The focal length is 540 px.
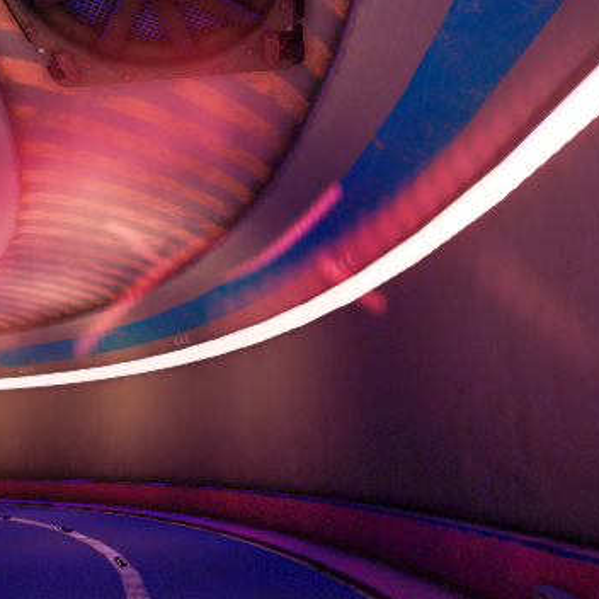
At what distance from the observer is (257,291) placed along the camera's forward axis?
24.1 metres

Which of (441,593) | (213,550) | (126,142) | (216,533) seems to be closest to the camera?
(441,593)

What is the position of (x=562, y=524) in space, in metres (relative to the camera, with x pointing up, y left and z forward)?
(-3.79, -4.38, 10.35)

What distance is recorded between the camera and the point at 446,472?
45.9 ft

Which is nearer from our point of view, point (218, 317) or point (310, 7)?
point (310, 7)

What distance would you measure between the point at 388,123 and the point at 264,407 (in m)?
14.7

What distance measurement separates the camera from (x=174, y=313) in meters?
29.5

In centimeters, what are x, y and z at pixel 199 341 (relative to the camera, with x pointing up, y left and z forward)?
(-216, 548, 2904)

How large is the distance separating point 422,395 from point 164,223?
12666 mm

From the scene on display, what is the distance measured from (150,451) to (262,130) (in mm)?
22158

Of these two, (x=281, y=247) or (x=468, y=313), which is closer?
(x=468, y=313)

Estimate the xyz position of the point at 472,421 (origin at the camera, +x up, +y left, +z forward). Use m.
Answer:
(-2.63, -3.71, 12.94)

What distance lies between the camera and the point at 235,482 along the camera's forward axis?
83.5ft

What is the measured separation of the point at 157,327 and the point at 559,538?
24.5 meters

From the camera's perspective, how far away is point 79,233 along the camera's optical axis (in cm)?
2268

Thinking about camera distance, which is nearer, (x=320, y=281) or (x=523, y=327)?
(x=523, y=327)

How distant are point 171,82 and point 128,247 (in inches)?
484

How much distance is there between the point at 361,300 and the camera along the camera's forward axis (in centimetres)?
1831

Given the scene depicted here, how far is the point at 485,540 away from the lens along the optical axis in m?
11.5

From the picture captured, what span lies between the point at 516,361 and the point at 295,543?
34.6 ft

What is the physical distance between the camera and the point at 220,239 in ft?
73.3

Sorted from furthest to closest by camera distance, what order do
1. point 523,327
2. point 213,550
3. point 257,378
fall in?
1. point 257,378
2. point 213,550
3. point 523,327

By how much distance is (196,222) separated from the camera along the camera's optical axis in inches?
861
